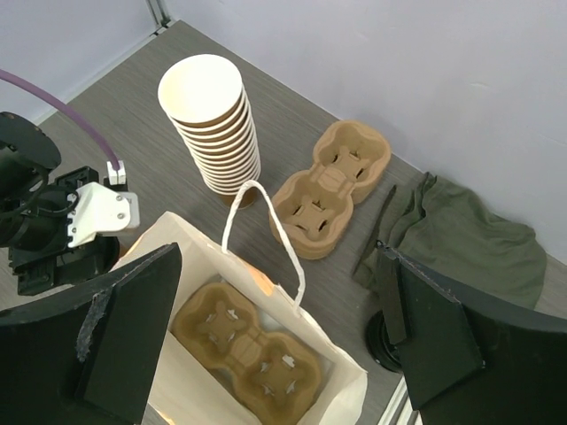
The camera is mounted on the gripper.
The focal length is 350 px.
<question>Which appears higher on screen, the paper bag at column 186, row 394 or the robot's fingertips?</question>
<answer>The robot's fingertips.</answer>
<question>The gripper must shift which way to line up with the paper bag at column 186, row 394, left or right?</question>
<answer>Left.</answer>
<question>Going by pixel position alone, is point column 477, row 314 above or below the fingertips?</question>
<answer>Below.</answer>
